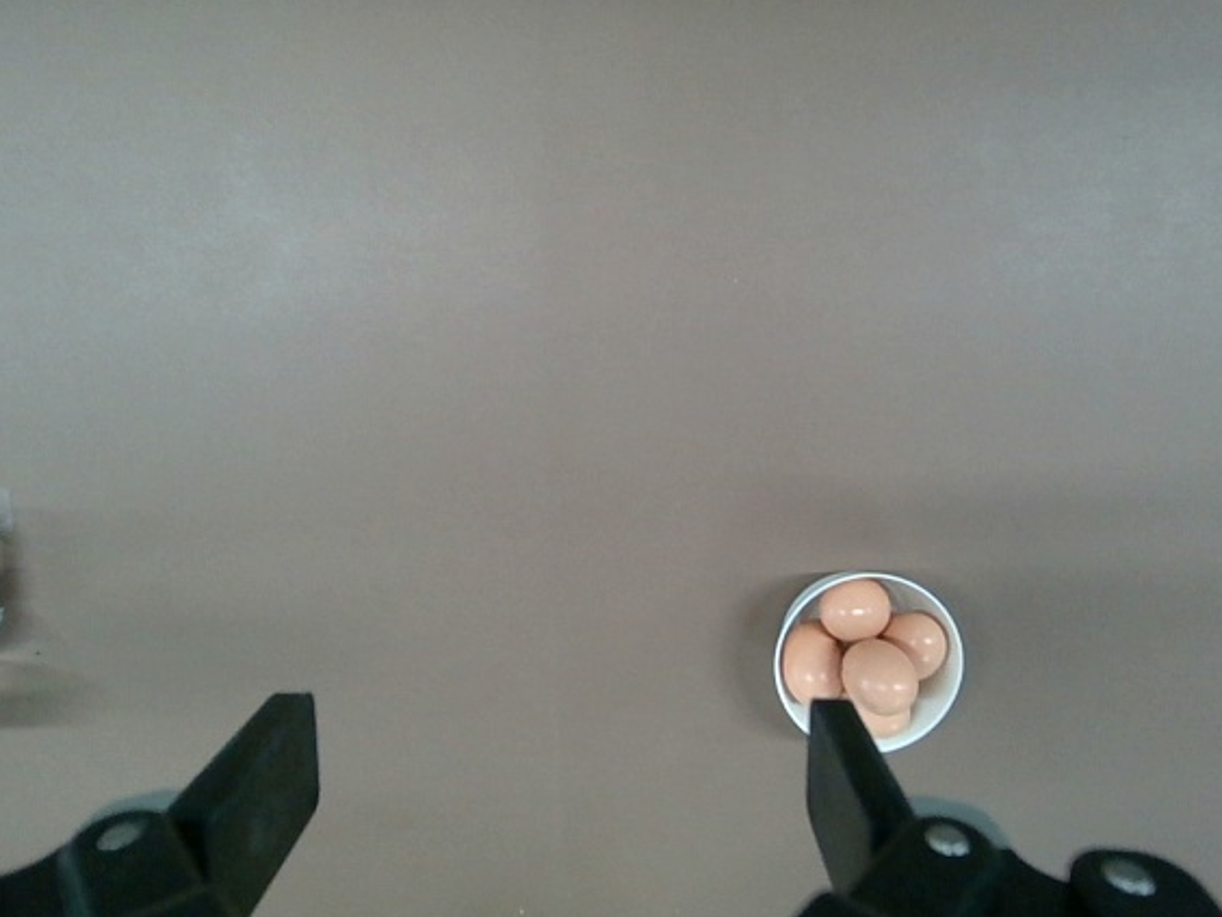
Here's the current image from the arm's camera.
Determine the physical width of the brown egg at (876, 673). Reply in plain English. Answer: About 4.3 centimetres across.
How far into the scene is the bowl, counting from the camera? Reply in plain English. Answer: Depth: 52.8 centimetres.
